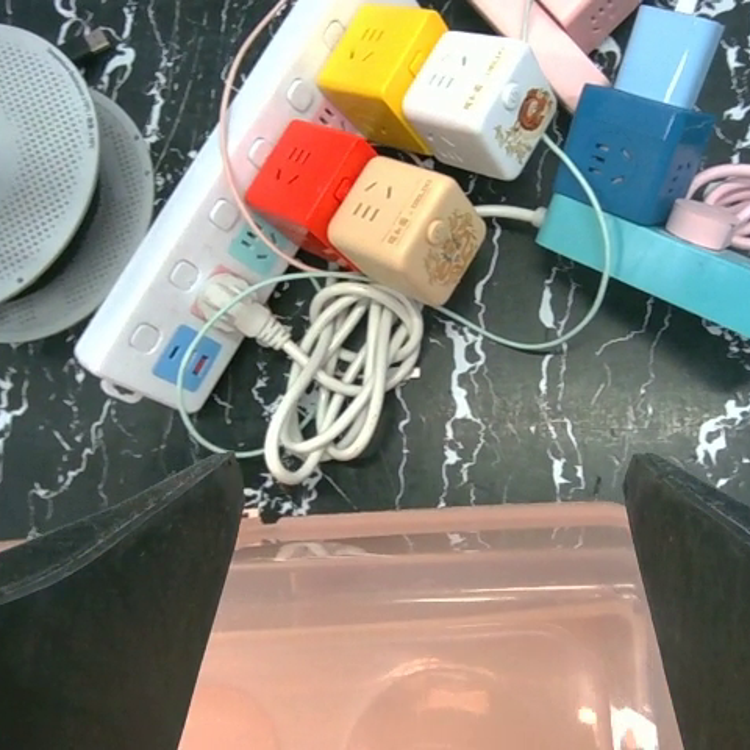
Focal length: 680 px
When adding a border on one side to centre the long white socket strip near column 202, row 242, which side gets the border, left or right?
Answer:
Left.
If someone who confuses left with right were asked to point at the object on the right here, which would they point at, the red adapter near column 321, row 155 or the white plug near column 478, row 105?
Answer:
The red adapter.
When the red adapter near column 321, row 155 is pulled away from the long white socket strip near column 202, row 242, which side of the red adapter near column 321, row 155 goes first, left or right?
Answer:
Right.
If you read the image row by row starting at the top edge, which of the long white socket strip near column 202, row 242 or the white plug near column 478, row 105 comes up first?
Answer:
The white plug.
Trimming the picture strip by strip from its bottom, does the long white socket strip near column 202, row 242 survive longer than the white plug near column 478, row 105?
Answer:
No.
